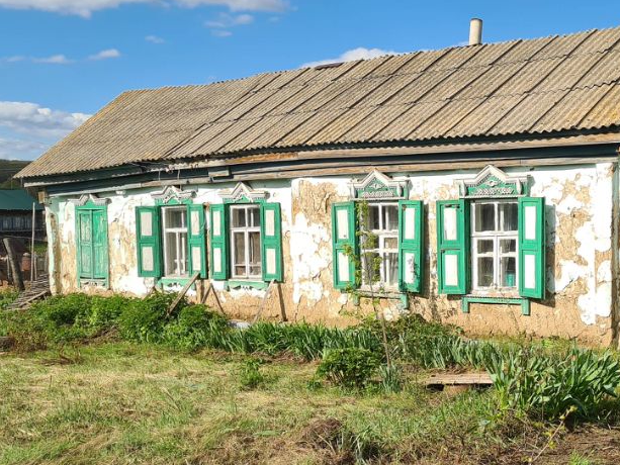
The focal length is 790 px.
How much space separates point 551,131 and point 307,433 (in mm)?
5556

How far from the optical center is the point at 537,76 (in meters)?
11.9

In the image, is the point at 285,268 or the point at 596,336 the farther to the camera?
the point at 285,268

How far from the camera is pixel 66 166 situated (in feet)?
57.4

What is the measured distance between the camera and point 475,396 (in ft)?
24.1

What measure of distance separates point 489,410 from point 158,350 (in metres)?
7.11

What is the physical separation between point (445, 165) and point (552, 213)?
1735 millimetres

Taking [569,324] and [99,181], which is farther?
[99,181]

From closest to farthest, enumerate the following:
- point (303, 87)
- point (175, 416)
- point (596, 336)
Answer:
point (175, 416)
point (596, 336)
point (303, 87)

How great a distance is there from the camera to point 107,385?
9.77m

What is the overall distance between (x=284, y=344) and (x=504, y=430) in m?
5.65

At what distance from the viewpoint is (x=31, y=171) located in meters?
18.1

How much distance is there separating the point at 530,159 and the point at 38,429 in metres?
6.62

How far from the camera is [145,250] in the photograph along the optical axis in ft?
51.6

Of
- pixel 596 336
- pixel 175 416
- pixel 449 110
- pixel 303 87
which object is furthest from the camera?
pixel 303 87

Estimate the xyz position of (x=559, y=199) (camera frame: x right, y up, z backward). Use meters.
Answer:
(3.24, 0.44, -10.00)

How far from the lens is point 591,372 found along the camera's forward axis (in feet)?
21.9

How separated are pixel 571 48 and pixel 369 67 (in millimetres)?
4492

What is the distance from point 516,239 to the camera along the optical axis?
1046cm

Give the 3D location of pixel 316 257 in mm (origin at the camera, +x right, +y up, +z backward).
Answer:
(116, -399, -12687)

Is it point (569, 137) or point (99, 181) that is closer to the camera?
point (569, 137)

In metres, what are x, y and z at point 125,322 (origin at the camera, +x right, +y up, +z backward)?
(-3.09, -1.56, -14.01)

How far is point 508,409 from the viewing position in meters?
6.36
